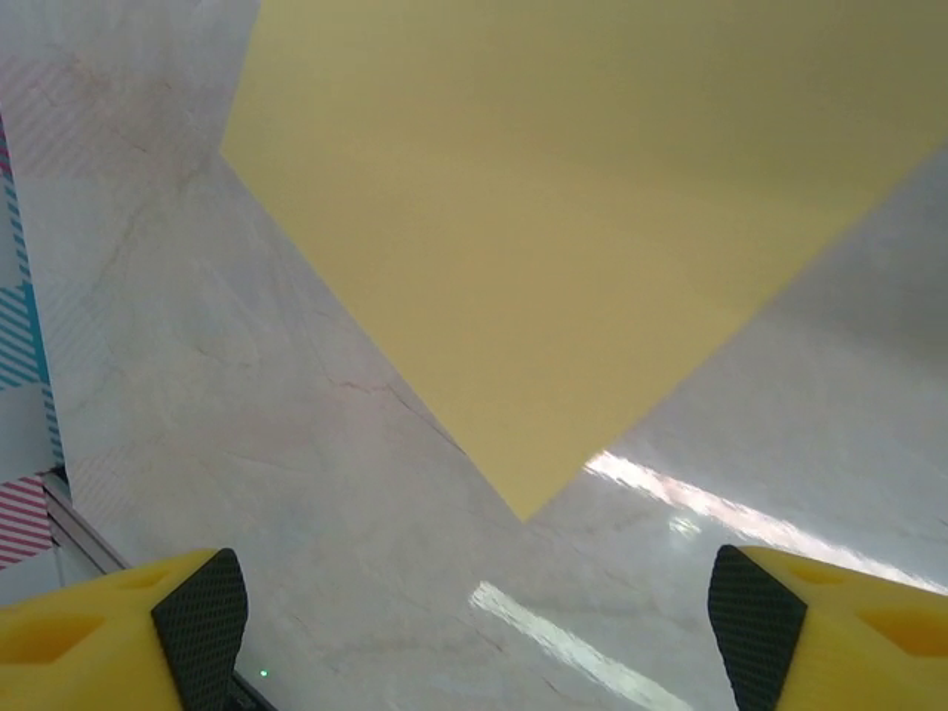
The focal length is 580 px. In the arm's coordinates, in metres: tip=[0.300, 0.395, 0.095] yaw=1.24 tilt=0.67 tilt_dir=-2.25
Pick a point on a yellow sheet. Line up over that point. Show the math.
Yellow sheet: pixel (551, 196)
Going straight down, the gripper lands at: (657, 425)
Error right in the picture ≈ -0.032 m
Error up in the picture ≈ 0.061 m
Picture right, in the arm's axes = (cos(yaw), sin(yaw)) = (cos(1.24), sin(1.24)) = (0.325, 0.946)
Picture up, in the arm's axes = (-sin(yaw), cos(yaw)) = (-0.946, 0.325)
Move = error right * picture right + error up * picture up = -0.032 * (0.325, 0.946) + 0.061 * (-0.946, 0.325) = (-0.068, -0.010) m
Goal = tip + move = (0.300, 0.395) + (-0.068, -0.010) = (0.232, 0.385) m
Length of the move = sqrt((-0.068)^2 + (-0.010)^2) = 0.069 m
Already lined up (within 0.02 m)? 0.069 >= 0.02, so no
